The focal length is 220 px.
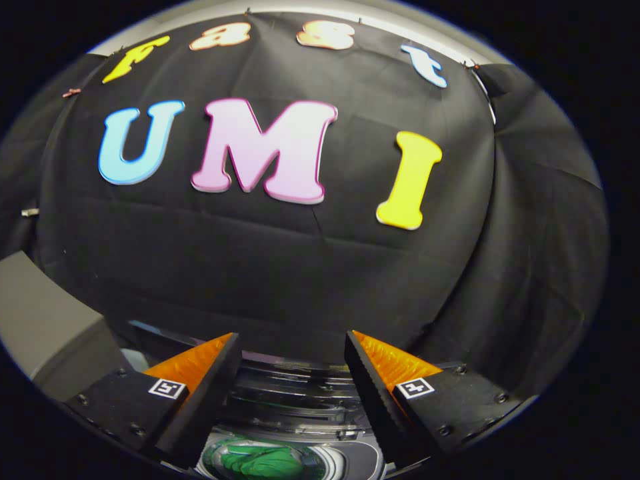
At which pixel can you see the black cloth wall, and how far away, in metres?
[277,267], 0.594 metres

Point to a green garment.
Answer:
(263, 461)

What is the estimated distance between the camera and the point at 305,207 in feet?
1.827

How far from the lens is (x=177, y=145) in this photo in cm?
46.1

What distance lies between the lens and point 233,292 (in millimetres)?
602

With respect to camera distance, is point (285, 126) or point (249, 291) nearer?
point (285, 126)

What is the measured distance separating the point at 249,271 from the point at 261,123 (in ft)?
1.578

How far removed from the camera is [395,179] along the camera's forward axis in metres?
0.556

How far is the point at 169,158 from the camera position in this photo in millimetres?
470

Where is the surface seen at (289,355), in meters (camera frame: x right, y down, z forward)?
(-0.105, 0.497, 0.695)

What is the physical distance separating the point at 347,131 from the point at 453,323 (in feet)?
2.797

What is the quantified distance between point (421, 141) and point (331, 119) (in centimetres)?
27.5

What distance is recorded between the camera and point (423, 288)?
2.191 feet

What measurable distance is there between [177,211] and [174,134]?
0.910 feet

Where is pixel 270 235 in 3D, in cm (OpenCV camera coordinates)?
(-13.3, -1.4, 56.8)

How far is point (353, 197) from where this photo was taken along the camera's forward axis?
0.560 m

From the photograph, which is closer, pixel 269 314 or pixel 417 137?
pixel 417 137

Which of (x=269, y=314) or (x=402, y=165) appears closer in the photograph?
(x=402, y=165)

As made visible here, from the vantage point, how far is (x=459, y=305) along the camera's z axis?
2.165ft
